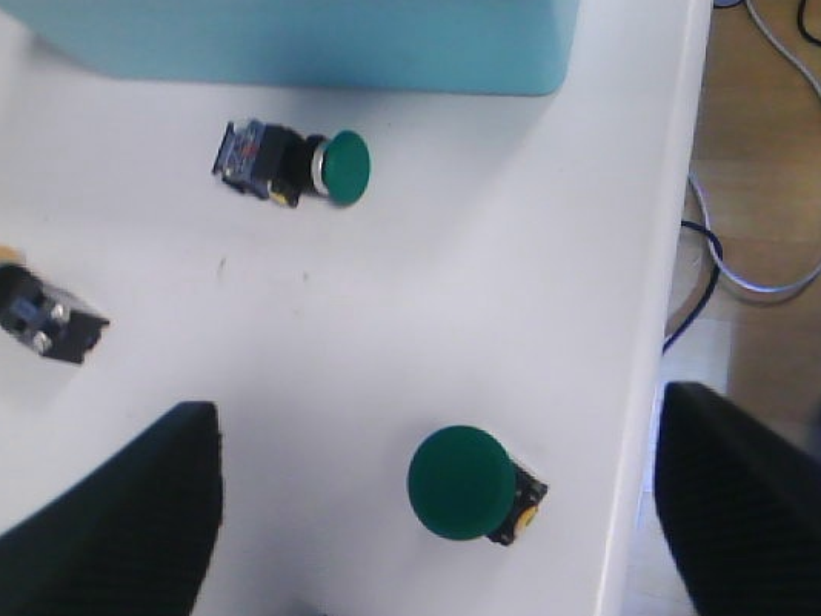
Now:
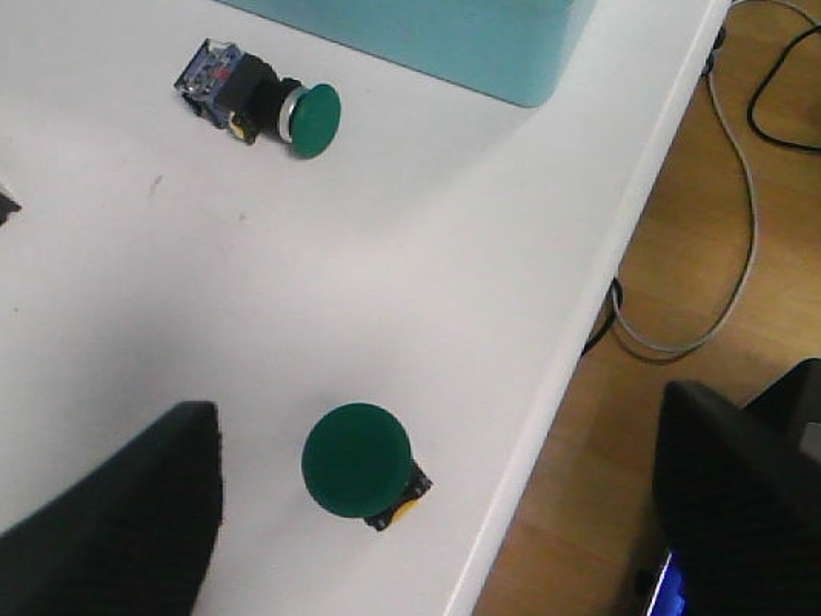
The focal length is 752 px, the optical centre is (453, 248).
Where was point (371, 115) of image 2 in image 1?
[398, 146]
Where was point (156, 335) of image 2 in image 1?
[256, 409]
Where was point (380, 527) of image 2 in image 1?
[506, 542]
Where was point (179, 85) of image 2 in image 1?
[216, 171]
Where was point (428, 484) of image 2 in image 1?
[543, 489]
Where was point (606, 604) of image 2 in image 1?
hidden
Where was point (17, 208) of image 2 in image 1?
[106, 322]
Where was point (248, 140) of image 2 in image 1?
[291, 203]
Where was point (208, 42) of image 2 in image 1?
[231, 124]
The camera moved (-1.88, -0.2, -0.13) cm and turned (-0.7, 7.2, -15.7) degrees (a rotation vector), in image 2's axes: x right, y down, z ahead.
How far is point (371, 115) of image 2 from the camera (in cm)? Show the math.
In image 1: (398, 146)
Lens distortion: small
Without the rotation = (398, 146) rotated by (0.7, -7.2, 15.7) degrees = (334, 111)
Shift in x = 334 - 371 = -37 px
Pixels from centre = 334 - 453 = -119 px
Depth = (focal length · move right - pixels from centre · move ahead) / shift = (752 · (-1.88) - (-119) · (-0.13)) / (-37) = (-1413.76 - 15.47) / (-37) = -1429.23 / (-37) = 38.6 cm
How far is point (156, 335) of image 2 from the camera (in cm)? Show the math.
In image 1: (256, 409)
Lens distortion: small
Without the rotation = (256, 409) rotated by (0.7, -7.2, 15.7) degrees = (115, 332)
Shift in x = 115 - 156 = -41 px
Pixels from centre = 115 - 453 = -338 px
Depth = (focal length · move right - pixels from centre · move ahead) / shift = (752 · (-1.88) - (-338) · (-0.13)) / (-41) = (-1413.76 - 43.94) / (-41) = -1457.7 / (-41) = 35.6 cm
